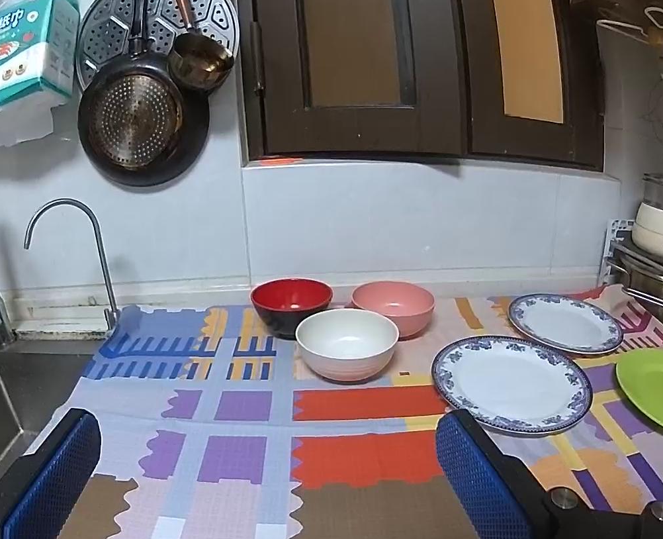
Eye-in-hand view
Input: How far is it from pixel x=534, y=69 over to pixel x=308, y=370?
[A] 28 inches
[B] 14 inches
Output: [A] 28 inches
Input: depth of pixel x=17, y=35
[A] 16 inches
[B] 23 inches
[C] 34 inches
[D] 50 inches
Output: [A] 16 inches
Input: Range to pixel x=534, y=69?
[A] 43 inches
[B] 27 inches
Output: [B] 27 inches
Input: Please compute the straight-line distance between pixel x=17, y=35 and pixel x=573, y=295.
[A] 105 inches
[B] 43 inches
[C] 67 inches
[D] 27 inches
Output: [B] 43 inches
Input: Which lies at a shorter distance from the camera: pixel x=308, y=370 or pixel x=570, y=209?
[A] pixel x=308, y=370
[B] pixel x=570, y=209
Output: [A] pixel x=308, y=370
Input: Estimate the camera's range to pixel x=357, y=65.
[A] 12 inches
[B] 26 inches
[C] 5 inches
[D] 2 inches
Output: [B] 26 inches
Input: How far is pixel x=357, y=65 located from pixel x=570, y=209?
[A] 19 inches
[B] 27 inches
Output: [A] 19 inches
Input: Estimate how far from the lens pixel x=573, y=295 is.
[A] 14 inches
[B] 3 inches
[C] 28 inches
[D] 7 inches
Output: [C] 28 inches
